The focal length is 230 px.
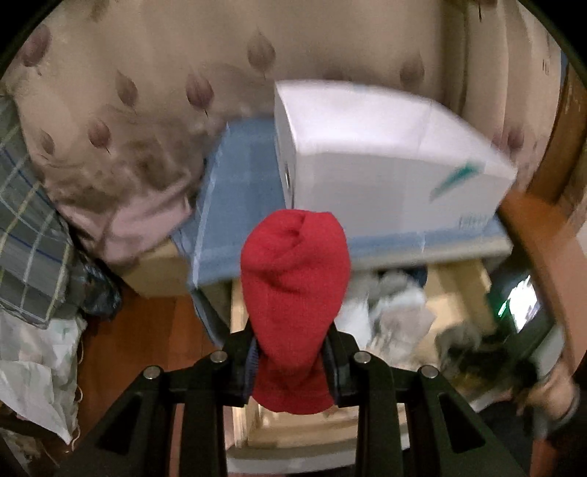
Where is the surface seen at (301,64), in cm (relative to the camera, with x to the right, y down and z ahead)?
(2.1, -34.1, 30.3)

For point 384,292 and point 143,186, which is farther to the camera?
point 143,186

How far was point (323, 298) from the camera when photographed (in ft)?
0.29

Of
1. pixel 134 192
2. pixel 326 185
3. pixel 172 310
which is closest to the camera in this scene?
pixel 326 185

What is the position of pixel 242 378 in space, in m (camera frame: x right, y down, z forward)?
(-0.017, 0.046, 0.072)

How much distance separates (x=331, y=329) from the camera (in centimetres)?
9.8

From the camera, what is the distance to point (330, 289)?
88mm

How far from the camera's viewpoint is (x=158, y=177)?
48.5 cm

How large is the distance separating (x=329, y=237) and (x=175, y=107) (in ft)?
1.49

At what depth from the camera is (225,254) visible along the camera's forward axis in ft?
0.72

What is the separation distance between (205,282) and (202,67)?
1.297ft

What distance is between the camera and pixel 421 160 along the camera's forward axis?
0.15 metres

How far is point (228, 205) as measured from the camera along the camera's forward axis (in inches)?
10.37

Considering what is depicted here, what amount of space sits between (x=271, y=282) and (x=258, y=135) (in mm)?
368

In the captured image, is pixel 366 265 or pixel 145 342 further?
pixel 145 342

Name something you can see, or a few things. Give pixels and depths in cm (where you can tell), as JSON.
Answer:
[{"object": "blue cover", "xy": [234, 205], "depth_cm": 26.2}, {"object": "red knitted garment", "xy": [293, 290], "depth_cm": 8.7}, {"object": "leaf-patterned curtain", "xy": [146, 73]}, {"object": "white box", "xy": [385, 154], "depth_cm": 14.4}, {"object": "open wooden drawer", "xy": [459, 279], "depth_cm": 34.0}]

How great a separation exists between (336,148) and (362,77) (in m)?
0.33

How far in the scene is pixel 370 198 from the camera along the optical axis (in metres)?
0.18
